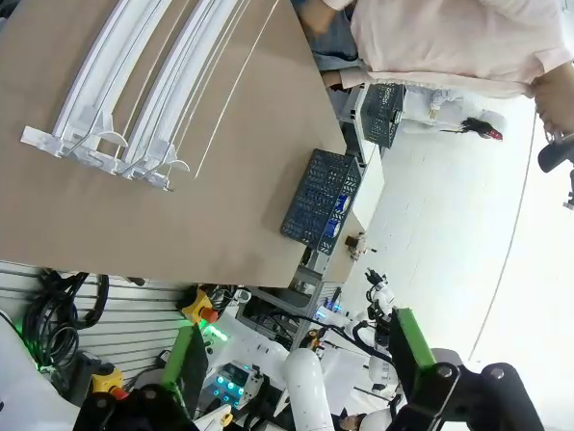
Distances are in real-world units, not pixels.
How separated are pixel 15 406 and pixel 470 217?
4624 mm

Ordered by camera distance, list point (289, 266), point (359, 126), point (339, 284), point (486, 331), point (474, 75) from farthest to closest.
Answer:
1. point (486, 331)
2. point (339, 284)
3. point (359, 126)
4. point (289, 266)
5. point (474, 75)

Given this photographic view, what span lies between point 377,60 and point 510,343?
4081mm

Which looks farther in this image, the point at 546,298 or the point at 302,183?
the point at 546,298

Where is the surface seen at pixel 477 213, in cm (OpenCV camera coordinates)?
(243.9, -2.6, 403.6)

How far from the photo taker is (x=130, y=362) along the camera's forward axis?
0.789 metres

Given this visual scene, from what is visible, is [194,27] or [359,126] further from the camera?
[359,126]

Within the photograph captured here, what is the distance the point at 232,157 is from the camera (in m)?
0.658

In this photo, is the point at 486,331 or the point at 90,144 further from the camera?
the point at 486,331

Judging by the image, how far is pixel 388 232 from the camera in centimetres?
436.5

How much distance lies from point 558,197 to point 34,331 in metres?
5.172

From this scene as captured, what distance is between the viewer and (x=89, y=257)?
16.59 inches

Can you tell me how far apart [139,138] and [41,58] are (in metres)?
0.174

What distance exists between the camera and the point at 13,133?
0.877 feet

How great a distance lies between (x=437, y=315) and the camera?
386.7cm

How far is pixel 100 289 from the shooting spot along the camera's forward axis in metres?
0.636

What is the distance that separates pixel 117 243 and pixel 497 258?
4411 mm

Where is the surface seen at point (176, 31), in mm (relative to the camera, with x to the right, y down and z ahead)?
(-146, -245, 406)

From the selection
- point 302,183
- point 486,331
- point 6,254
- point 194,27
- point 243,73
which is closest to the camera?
point 6,254

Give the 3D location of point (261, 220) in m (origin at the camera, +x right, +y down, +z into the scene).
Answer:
(-0.064, 0.012, 0.877)

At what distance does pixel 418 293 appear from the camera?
402.8cm

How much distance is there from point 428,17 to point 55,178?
80.2 cm

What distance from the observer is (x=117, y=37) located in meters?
0.328
